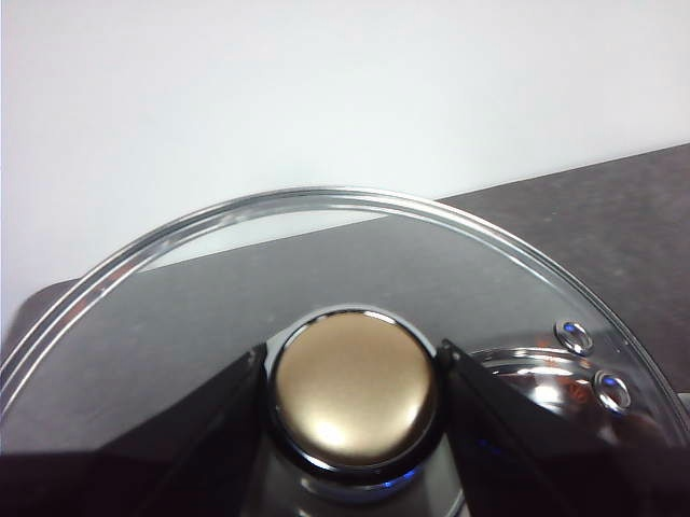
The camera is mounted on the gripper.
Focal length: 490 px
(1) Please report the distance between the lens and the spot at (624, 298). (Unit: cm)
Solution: Maybe 65.2 centimeters.
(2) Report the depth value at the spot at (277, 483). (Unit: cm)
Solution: 12.1 centimeters or so.
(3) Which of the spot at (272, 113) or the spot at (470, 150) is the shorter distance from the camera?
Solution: The closer one is the spot at (272, 113).
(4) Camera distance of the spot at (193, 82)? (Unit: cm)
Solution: Roughly 68.3 centimeters.
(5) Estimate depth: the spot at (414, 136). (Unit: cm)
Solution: That's 81.4 centimeters.
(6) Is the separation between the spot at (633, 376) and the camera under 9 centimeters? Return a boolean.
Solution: false
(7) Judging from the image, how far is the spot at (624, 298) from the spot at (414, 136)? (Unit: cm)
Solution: I'd say 39.9 centimeters.
